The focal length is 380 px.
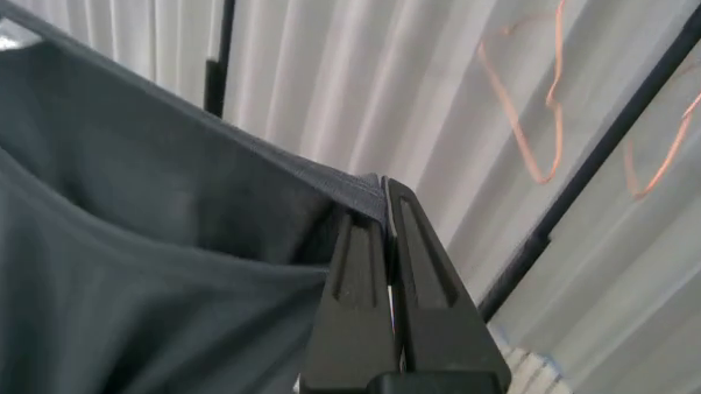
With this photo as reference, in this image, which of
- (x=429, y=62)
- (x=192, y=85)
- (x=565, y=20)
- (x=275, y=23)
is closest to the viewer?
(x=565, y=20)

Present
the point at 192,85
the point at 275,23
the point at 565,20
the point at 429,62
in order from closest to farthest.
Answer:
the point at 565,20, the point at 429,62, the point at 275,23, the point at 192,85

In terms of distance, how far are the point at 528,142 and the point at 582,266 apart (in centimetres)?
40.9

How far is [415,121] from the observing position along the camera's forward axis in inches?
50.46

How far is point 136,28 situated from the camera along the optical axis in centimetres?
174.4

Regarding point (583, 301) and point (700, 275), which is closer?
point (700, 275)

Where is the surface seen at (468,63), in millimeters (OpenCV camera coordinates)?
(347, -392, 1107)

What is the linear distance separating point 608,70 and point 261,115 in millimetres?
1240

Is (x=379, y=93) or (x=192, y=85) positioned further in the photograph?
(x=192, y=85)

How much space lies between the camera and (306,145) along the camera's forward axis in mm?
1571

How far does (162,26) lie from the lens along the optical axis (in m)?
1.640

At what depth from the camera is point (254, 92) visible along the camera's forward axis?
5.212 feet

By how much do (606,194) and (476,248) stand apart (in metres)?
0.424

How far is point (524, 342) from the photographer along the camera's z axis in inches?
51.68

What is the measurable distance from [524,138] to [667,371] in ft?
2.699

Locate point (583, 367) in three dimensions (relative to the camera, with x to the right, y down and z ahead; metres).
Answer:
(0.771, 0.563, 1.228)

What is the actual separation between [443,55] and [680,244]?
0.831 meters

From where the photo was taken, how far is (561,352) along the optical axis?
1313 mm

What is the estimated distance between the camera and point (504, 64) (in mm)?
1064

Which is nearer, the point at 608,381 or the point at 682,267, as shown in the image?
the point at 682,267

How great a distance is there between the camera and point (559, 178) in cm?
106.0

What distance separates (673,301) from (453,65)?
0.902 metres

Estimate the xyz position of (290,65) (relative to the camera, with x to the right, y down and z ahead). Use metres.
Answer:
(-0.224, -0.491, 1.411)
